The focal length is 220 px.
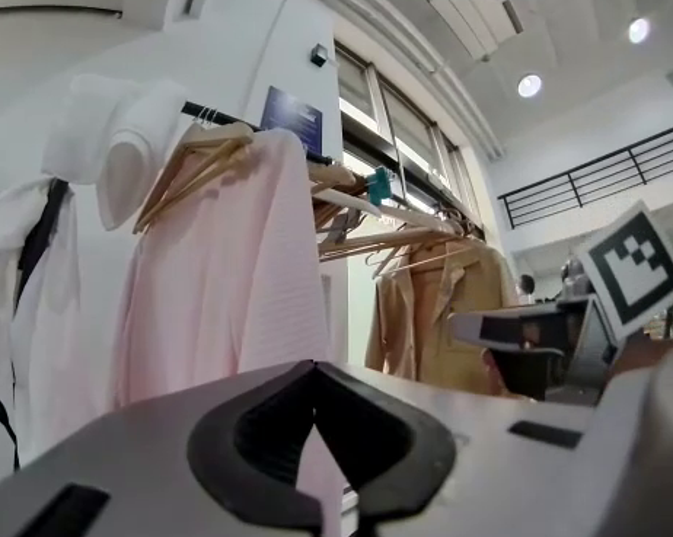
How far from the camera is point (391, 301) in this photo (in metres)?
0.824

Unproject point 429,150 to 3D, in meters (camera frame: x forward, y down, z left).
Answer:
(3.282, -1.926, -1.575)

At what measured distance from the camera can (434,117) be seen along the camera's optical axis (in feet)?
11.354

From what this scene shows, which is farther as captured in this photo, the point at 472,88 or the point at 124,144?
the point at 472,88

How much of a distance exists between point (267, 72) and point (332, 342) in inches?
51.42

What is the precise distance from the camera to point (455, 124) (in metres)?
3.530

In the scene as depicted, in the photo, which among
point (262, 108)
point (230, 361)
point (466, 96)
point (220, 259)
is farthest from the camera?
point (466, 96)

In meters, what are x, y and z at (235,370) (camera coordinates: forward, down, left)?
(0.137, 0.072, 0.069)

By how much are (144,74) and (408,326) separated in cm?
134.5

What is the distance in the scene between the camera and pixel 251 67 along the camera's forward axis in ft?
2.571

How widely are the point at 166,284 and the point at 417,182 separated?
2.419 metres

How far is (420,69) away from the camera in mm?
2777

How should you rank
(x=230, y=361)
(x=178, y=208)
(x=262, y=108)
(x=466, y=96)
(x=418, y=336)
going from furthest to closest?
(x=466, y=96) > (x=262, y=108) > (x=418, y=336) > (x=178, y=208) > (x=230, y=361)

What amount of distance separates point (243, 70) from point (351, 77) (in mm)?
2425

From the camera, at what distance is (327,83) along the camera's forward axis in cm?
110.5

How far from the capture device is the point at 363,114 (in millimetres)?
2196

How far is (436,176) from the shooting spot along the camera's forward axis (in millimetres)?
2459

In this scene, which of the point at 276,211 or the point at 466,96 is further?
the point at 466,96

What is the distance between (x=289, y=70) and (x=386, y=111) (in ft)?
5.564

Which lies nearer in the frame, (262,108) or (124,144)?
(124,144)

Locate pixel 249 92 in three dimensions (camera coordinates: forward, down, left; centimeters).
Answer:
(75.0, -77.5, 36.3)

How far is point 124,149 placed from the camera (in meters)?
0.157

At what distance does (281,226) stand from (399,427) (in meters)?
0.133
